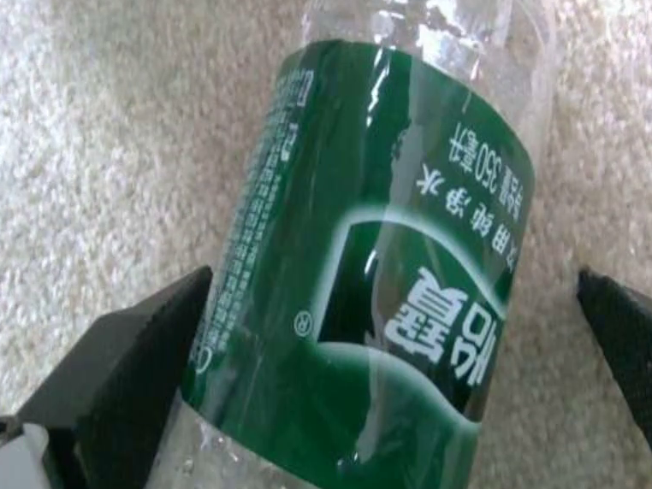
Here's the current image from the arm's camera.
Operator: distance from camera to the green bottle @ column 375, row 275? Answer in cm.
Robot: approximately 8.8 cm
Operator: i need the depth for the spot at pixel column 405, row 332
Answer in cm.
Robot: approximately 8.7 cm
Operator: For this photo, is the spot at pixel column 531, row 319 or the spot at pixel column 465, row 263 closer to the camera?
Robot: the spot at pixel column 465, row 263
